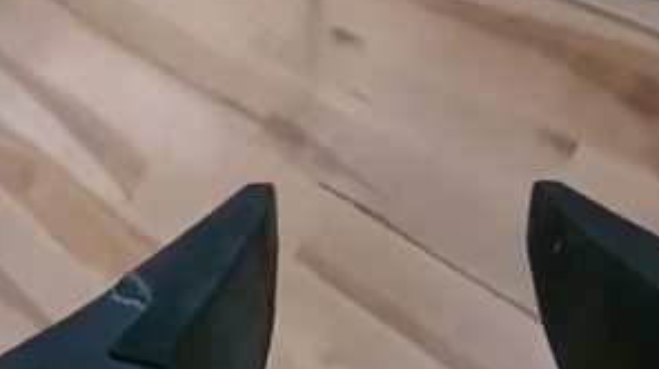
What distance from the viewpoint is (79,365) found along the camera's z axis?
0.200ft

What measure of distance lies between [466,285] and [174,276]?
0.316 m

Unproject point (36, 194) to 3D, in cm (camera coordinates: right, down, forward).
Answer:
(-21.1, 0.6, 53.4)

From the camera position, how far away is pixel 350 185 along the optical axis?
41.7 centimetres

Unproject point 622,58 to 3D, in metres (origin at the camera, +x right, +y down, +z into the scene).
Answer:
(0.147, -0.063, 0.356)

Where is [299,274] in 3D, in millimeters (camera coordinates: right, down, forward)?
(-17, 50, 424)

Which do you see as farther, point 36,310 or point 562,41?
point 36,310

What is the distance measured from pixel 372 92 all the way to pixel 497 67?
74mm

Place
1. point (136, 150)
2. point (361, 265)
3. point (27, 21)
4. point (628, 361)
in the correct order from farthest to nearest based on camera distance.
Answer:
point (27, 21), point (136, 150), point (361, 265), point (628, 361)

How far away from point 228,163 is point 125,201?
84 millimetres

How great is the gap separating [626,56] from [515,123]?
6.5cm

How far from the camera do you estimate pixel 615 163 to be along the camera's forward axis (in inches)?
13.85

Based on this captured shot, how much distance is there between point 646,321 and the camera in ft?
0.247

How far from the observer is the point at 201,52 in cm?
48.5

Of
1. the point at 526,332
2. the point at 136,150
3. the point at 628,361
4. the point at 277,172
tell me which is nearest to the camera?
the point at 628,361

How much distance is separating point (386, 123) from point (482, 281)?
0.102 meters

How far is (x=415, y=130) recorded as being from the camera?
403 millimetres

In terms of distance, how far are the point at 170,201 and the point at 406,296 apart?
0.172m

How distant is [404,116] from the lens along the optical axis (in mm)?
408

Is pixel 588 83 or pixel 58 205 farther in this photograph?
pixel 58 205

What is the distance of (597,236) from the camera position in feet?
0.283

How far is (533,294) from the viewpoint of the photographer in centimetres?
36.2

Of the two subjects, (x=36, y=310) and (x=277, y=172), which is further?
(x=36, y=310)
